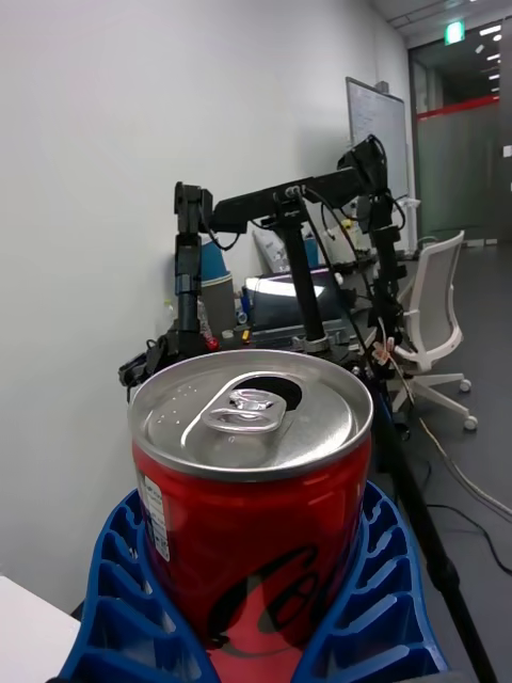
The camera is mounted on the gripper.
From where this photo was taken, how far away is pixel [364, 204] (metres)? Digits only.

0.683

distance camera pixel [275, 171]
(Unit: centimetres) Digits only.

253.4

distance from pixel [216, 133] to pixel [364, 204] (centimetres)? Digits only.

161.5

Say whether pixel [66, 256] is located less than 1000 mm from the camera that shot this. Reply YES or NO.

NO

